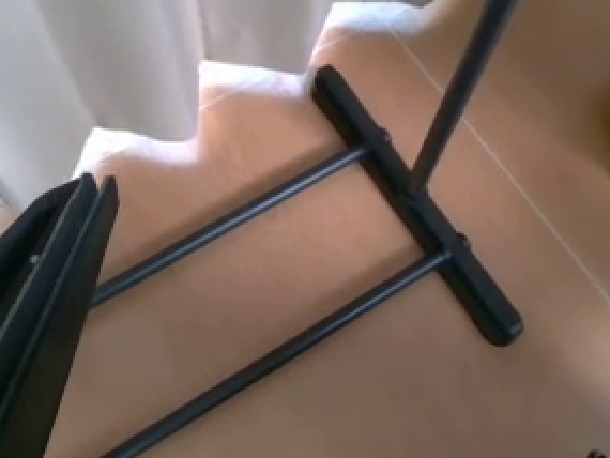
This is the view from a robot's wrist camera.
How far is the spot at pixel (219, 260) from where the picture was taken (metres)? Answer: 0.832 metres
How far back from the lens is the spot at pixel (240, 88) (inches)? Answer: 36.3 inches
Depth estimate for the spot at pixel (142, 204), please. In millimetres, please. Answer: 860 millimetres
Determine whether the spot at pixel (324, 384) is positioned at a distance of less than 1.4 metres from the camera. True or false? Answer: true
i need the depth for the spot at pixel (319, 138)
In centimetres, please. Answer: 90.5 centimetres
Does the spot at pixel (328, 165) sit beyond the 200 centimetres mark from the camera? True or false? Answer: false
